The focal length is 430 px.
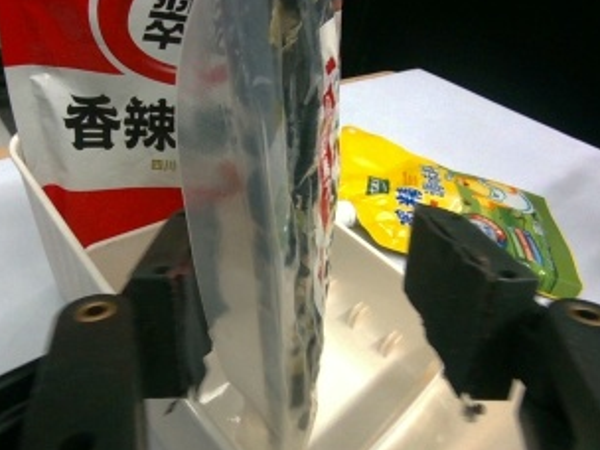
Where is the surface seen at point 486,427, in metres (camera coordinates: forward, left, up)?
(0.228, -0.097, -0.105)

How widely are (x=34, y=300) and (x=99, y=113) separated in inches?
4.50

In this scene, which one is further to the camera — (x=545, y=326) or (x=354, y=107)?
(x=354, y=107)

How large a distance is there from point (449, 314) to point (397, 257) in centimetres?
23.6

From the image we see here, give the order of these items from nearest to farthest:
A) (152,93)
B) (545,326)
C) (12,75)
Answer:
(545,326) < (12,75) < (152,93)

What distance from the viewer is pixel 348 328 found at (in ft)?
0.834

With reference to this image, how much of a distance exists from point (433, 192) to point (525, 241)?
0.079 meters

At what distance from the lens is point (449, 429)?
21.8cm

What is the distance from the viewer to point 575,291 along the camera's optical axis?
12.70 inches

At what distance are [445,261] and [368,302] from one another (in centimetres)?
16.5

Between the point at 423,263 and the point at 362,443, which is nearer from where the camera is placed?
the point at 423,263

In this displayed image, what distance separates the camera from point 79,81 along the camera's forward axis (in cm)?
18.4

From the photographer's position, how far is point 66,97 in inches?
7.24

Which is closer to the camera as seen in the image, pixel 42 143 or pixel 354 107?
pixel 42 143

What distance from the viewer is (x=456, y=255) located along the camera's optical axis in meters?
0.085

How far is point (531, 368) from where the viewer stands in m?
0.072

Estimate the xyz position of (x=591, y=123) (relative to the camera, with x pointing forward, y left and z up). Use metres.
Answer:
(0.708, -0.464, 0.162)

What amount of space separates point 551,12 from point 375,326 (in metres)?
0.753

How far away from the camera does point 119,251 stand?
0.191 meters

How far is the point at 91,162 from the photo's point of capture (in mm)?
203

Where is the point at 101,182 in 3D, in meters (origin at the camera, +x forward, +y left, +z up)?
(0.210, 0.100, 0.021)

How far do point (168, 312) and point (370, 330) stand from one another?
7.53 inches

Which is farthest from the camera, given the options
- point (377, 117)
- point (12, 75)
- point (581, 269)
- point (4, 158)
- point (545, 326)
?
point (377, 117)
